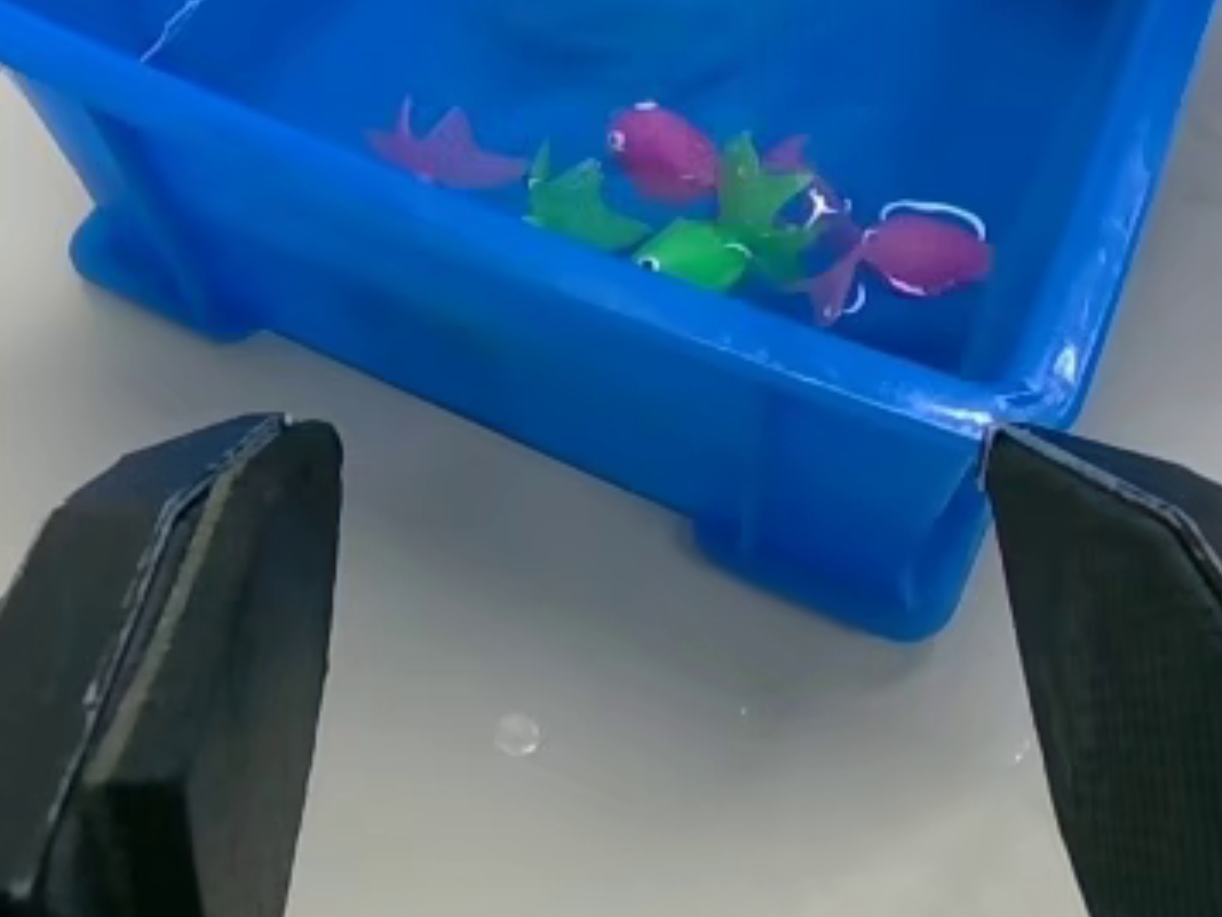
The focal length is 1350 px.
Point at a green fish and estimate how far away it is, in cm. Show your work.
Position in the image: (568, 200)
Opposite edges: (531, 180), (641, 220)
Size in the image = √((641 − 531)² + (220 − 180)²) = 117 px
Real size ≈ 2.4 cm
Depth = focal length × real size ÷ size in the image = 1350 × 2.4 ÷ 117 = 27.7 cm
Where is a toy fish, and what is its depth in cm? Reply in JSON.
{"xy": [925, 252], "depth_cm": 25.8}
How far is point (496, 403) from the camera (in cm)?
23.6
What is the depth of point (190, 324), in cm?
26.2
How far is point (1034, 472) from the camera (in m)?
0.089
